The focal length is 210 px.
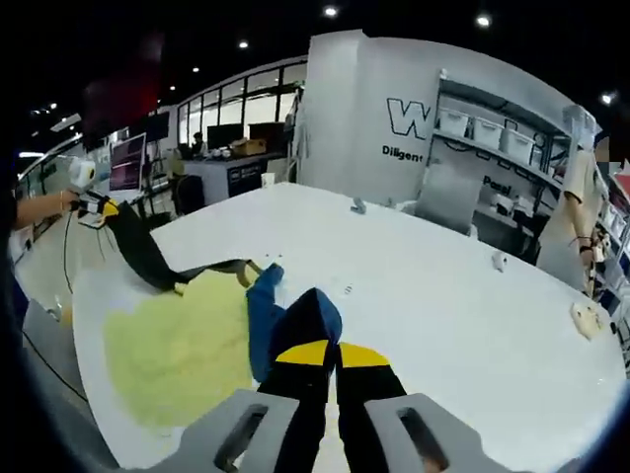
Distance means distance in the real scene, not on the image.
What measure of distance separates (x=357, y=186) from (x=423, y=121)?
122.8cm

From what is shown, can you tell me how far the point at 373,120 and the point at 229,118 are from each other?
3.427 metres

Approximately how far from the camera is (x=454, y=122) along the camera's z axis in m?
1.360

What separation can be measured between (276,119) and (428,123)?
8.749 feet

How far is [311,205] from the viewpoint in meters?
0.874

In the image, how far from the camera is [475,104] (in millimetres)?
1445

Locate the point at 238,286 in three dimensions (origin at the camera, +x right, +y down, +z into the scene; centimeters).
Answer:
(-16.6, 10.7, 42.1)

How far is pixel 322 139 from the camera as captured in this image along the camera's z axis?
7.995ft

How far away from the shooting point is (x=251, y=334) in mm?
315

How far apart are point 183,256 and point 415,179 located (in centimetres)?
249.6

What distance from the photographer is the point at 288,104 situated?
3191 millimetres

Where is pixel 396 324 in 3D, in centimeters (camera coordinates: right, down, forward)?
(15.8, 17.1, 35.9)

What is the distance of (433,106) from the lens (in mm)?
1775

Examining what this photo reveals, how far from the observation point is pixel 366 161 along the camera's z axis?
2516 millimetres

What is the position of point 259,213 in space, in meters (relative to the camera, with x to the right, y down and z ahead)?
(-0.212, -0.087, 0.771)

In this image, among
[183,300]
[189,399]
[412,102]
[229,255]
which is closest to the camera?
[189,399]

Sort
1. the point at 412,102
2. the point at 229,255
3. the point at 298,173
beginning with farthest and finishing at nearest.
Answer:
the point at 298,173 → the point at 412,102 → the point at 229,255

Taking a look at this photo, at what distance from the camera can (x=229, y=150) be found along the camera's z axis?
6.940ft

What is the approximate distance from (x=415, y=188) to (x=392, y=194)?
312 mm

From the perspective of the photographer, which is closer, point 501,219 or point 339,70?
point 501,219

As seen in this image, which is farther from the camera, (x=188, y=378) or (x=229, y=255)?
(x=229, y=255)

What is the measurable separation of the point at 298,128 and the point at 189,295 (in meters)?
2.470

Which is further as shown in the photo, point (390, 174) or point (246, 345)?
point (390, 174)
